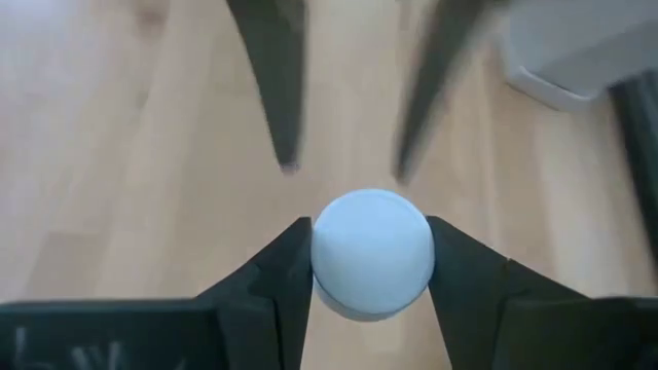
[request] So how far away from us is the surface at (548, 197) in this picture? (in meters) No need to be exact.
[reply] Its depth is about 0.32 m.
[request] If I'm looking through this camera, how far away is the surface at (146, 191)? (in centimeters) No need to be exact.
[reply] It's roughly 27 cm from the lens.
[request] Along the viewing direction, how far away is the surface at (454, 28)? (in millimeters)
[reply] Approximately 101 mm.
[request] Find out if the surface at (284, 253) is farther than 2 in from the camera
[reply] yes
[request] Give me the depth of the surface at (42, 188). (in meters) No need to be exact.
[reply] Somewhere near 0.26 m.
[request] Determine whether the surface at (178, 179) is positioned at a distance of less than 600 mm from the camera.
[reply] yes
